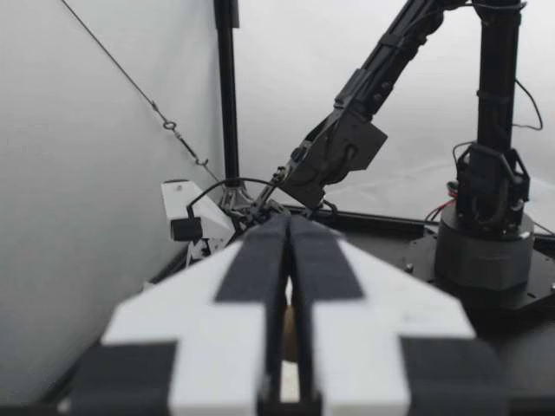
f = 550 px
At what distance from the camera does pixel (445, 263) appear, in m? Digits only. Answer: 0.596
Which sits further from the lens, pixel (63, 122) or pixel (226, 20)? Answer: pixel (226, 20)
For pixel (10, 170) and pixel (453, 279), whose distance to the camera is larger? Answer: pixel (453, 279)
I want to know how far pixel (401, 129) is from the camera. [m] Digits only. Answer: 0.783
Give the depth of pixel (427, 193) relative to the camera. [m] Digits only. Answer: 0.813
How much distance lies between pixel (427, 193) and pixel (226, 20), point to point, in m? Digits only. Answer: 0.375
